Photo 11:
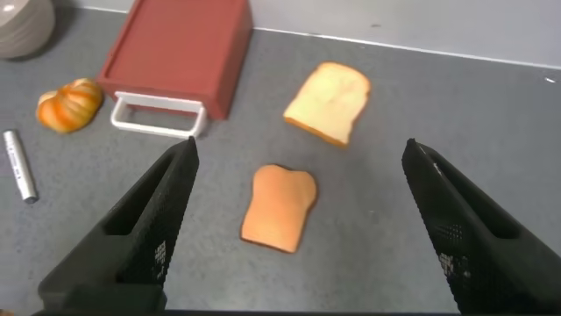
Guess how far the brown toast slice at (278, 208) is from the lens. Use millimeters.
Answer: approx. 398 mm
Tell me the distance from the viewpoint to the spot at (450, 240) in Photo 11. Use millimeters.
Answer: approx. 91 mm
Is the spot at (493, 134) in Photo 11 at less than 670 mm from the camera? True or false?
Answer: true
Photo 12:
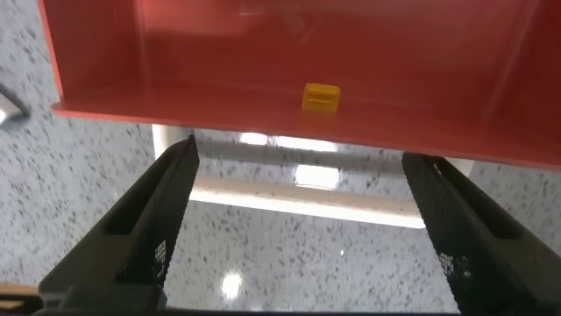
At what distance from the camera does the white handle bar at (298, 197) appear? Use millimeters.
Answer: approx. 165 mm
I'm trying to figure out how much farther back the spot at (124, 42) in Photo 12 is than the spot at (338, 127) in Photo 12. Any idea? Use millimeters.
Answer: approx. 24 mm
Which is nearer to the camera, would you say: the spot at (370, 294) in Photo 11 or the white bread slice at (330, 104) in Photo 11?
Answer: the spot at (370, 294) in Photo 11
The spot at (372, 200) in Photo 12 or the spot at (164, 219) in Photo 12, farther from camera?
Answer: the spot at (372, 200) in Photo 12
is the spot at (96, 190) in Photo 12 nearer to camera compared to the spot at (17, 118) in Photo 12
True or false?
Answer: false
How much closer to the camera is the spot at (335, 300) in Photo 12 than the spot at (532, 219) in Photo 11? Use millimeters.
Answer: 165 mm
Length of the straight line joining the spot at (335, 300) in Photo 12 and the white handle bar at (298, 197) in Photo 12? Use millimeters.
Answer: approx. 109 mm
